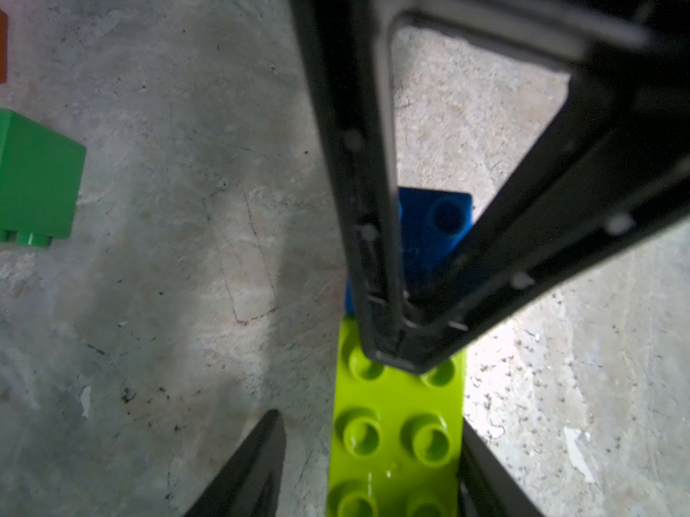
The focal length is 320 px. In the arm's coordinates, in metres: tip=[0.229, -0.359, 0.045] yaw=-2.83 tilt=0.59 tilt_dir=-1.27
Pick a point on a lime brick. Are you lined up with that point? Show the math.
Lime brick: at (392, 446)
Spot straight below the gripper: (362, 420)
Error right in the image ≈ 0.007 m
Error up in the image ≈ 0.003 m
Image right, in the arm's axes = (cos(yaw), sin(yaw)) = (cos(-2.83), sin(-2.83)) = (-0.952, -0.307)
Image up, in the arm's axes = (-sin(yaw), cos(yaw)) = (0.307, -0.952)
Move = error right × image right + error up × image up = 0.007 × (-0.952, -0.307) + 0.003 × (0.307, -0.952) = (-0.006, -0.005) m
Target = tip + move = (0.229, -0.359) + (-0.006, -0.005) = (0.223, -0.364) m
Distance to move = √((-0.006)² + (-0.005)²) = 0.008 m
Lined up (within 0.02 m)? 0.008 < 0.02, so yes
